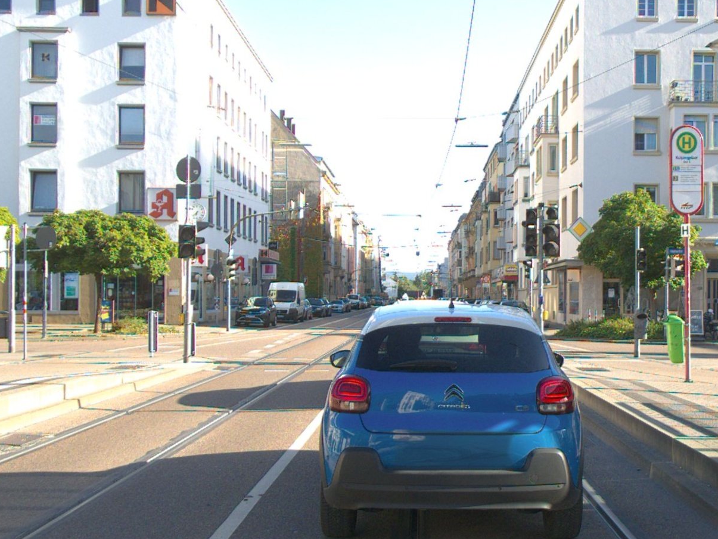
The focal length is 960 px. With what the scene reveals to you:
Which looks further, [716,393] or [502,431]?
[716,393]

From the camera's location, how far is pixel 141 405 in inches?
559

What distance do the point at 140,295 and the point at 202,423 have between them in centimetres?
4698

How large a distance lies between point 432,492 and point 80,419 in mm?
7836

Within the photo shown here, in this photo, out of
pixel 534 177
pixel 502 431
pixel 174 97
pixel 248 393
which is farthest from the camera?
pixel 534 177

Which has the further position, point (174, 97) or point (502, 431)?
point (174, 97)

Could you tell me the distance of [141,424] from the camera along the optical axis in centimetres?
1202

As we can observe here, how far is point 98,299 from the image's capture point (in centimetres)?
4910

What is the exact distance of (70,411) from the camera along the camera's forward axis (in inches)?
513

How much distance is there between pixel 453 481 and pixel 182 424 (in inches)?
272

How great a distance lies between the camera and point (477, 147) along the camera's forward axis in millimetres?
48381

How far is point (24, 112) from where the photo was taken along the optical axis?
1941 inches

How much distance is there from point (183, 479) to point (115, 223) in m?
32.8

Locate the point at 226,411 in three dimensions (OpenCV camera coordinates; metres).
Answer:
(-1.80, 1.85, 13.36)

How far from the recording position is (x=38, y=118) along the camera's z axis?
49.4 m

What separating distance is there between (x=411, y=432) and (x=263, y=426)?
6.12m

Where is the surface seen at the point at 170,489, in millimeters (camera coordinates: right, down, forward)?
(-1494, 1676, 7808)

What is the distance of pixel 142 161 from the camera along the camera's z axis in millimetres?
49107

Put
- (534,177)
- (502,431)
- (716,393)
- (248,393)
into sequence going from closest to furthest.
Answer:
(502,431) → (716,393) → (248,393) → (534,177)

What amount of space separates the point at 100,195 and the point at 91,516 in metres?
43.8

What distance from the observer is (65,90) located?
161 feet

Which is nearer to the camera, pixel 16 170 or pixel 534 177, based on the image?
pixel 16 170

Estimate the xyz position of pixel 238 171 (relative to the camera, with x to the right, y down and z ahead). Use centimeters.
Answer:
(-784, -615, 6452)
